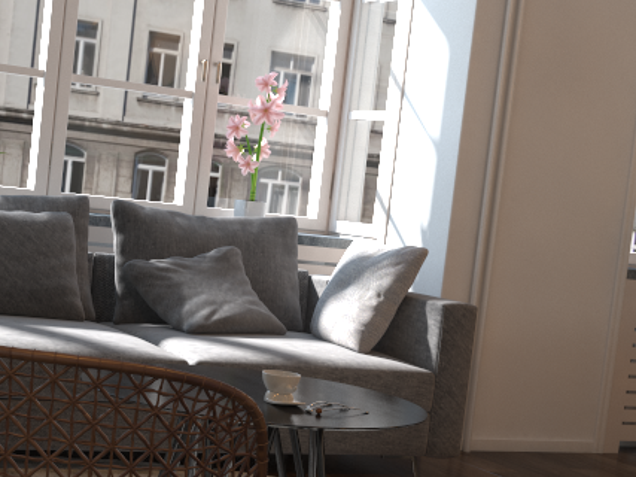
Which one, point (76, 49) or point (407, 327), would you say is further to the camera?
point (76, 49)

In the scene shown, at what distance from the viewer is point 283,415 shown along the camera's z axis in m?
2.91

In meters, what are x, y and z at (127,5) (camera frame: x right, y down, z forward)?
(-7.94, -9.69, 54.77)

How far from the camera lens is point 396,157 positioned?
5.76 m

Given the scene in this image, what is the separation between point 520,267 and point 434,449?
1.14 meters

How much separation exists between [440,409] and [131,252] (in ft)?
4.28

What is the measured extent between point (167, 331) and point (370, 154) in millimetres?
46818

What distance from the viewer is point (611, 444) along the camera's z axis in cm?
590

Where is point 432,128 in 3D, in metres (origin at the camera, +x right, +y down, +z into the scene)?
(0.47, -0.45, 5.55)

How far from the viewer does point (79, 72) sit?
5464 cm

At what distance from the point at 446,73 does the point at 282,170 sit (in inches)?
1950

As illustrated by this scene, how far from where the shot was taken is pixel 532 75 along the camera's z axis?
18.2 feet

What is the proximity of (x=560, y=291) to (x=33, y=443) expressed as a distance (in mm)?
4247

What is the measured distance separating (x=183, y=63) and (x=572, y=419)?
1976 inches

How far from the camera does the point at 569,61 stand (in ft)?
18.4

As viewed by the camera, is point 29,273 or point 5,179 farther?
point 5,179

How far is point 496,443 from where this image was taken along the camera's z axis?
558 centimetres

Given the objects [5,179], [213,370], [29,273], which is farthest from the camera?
[5,179]

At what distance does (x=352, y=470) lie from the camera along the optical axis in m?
4.80

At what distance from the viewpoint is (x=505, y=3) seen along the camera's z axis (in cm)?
544

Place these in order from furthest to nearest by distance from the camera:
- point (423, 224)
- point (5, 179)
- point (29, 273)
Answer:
point (5, 179) > point (423, 224) > point (29, 273)

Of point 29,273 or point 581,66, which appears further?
point 581,66

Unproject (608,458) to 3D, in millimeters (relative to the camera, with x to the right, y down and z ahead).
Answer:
(1239, 945, 5754)
